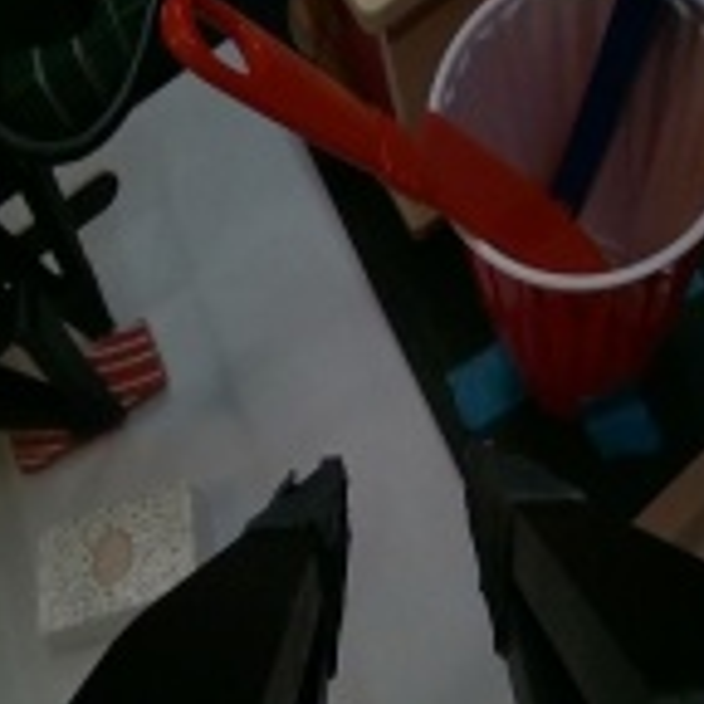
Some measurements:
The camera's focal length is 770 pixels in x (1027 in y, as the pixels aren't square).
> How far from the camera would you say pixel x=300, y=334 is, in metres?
0.349 metres.
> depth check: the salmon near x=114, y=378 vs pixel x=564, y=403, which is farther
The salmon near x=114, y=378.
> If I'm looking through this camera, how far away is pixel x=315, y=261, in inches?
14.3 inches.
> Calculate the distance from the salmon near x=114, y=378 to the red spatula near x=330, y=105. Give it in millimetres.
196 millimetres.
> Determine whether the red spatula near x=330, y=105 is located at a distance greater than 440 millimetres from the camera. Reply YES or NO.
NO.
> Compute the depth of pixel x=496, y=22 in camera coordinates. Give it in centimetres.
25.6 centimetres.
